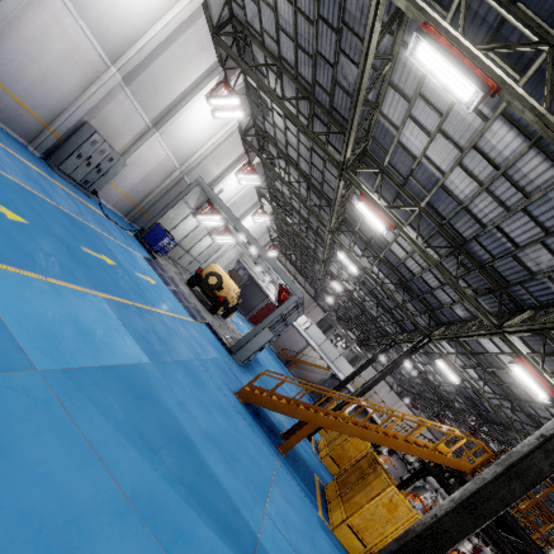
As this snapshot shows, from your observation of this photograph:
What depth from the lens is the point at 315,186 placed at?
76.9 ft

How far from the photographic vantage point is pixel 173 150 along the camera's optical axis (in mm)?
20485

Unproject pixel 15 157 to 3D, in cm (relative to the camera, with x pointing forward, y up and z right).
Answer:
(1161, 351, -777)

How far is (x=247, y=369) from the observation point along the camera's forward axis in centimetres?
2052

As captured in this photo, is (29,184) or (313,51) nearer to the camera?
(29,184)

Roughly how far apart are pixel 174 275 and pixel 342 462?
1253cm

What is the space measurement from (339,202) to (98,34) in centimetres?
1117

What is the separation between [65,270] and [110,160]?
32.4ft

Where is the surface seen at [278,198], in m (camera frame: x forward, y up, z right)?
(33.52, 6.12, -0.11)

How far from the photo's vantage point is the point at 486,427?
2951cm

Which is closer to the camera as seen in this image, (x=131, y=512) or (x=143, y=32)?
(x=131, y=512)

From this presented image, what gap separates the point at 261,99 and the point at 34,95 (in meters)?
11.0

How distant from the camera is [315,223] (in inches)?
1162

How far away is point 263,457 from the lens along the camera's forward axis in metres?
10.9

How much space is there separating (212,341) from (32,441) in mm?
13764

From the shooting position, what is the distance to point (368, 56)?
9751mm

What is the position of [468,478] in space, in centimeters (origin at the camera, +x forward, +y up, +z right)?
(1236, -609, 567)

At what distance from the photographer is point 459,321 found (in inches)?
774

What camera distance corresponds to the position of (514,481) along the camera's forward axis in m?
6.20

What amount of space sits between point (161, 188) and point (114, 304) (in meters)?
13.8

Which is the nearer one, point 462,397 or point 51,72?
point 51,72

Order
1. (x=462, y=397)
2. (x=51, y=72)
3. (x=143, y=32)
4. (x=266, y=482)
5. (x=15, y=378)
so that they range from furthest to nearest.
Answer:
(x=462, y=397)
(x=143, y=32)
(x=51, y=72)
(x=266, y=482)
(x=15, y=378)

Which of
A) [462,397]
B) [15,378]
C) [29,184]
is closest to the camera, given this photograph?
[15,378]
